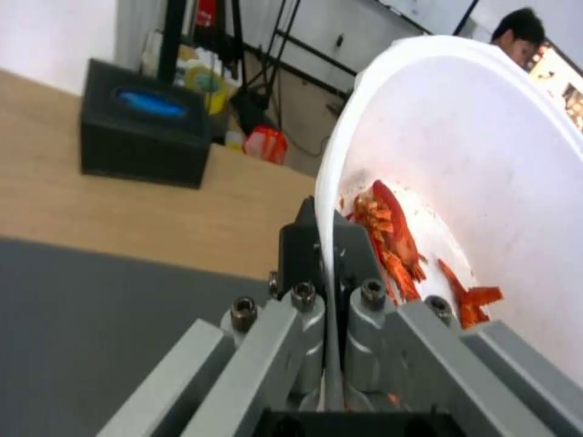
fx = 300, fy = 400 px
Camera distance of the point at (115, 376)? ~37.0 cm.
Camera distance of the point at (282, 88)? ~284.5 cm.
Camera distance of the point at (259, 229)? ~61.2 cm.
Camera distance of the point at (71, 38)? ~51.1 cm.
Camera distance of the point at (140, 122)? ~48.5 cm.
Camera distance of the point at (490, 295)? ~20.4 cm.
